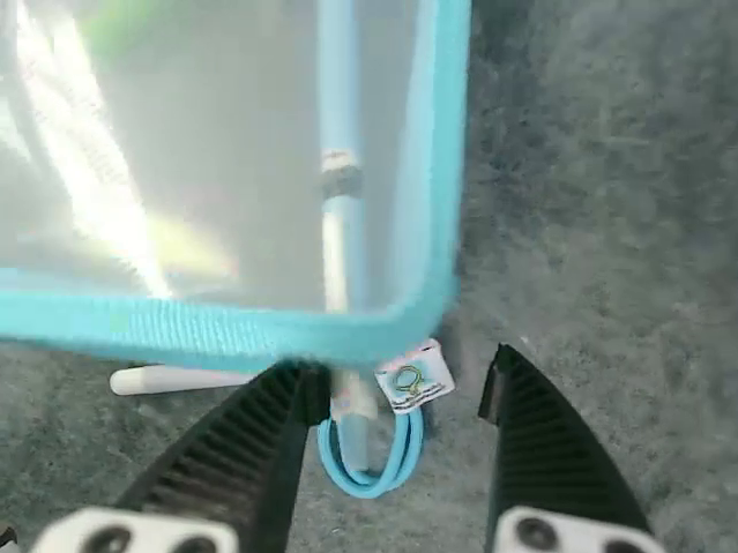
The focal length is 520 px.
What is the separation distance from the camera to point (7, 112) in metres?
0.200

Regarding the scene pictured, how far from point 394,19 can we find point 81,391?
0.682 ft

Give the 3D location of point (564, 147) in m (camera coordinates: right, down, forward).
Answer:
(0.077, -0.051, 0.206)

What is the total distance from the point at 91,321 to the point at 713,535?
288 mm

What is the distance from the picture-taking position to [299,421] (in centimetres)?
11.2

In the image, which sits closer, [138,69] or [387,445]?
[138,69]

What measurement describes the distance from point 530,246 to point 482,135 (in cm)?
5.0

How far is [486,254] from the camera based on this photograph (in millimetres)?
218

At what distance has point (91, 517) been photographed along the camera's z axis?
73 mm

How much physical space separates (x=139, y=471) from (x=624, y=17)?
11.14 inches

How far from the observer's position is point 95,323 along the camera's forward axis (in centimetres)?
13.4

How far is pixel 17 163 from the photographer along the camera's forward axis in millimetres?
202

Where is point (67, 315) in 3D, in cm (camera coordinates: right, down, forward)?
(-7.7, 1.0, 13.5)

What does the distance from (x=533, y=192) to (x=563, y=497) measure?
0.151 m

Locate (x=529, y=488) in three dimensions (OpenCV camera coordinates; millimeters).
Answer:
(26, 34, 84)

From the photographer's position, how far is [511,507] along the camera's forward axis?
0.080 meters

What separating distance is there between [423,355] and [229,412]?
134mm

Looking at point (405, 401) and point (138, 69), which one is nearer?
point (138, 69)

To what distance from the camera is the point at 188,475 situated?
0.087 m

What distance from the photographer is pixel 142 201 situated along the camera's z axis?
0.669 ft

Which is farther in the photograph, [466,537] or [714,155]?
[466,537]

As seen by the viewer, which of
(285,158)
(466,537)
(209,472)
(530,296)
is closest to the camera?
(209,472)

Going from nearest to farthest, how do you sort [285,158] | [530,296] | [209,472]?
[209,472] < [285,158] < [530,296]
